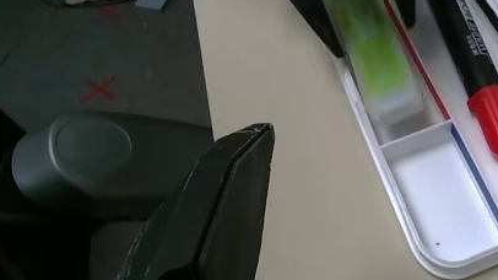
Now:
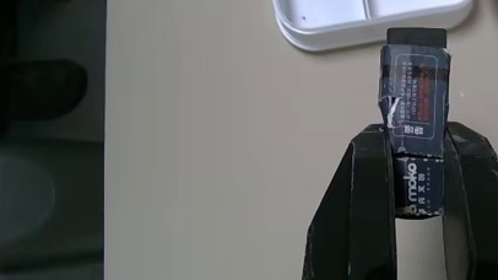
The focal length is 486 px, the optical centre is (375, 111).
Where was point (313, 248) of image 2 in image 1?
on the gripper
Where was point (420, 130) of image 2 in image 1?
out of view
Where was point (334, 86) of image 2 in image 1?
out of view
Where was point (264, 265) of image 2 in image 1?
out of view
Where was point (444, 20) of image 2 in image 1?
out of view
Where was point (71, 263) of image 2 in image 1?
out of view
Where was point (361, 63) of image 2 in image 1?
out of view
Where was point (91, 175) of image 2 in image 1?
out of view
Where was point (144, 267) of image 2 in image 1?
out of view
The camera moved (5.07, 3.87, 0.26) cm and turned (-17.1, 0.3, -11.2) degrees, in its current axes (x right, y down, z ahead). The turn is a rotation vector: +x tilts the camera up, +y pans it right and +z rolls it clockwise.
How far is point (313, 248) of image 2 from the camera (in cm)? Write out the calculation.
Same point in image 1: it moves with the camera, so can't triangulate
Depth ≈ 8.2 cm
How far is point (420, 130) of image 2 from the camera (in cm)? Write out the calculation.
Same point in image 1: out of view, so can't triangulate
Depth ≈ 10.4 cm
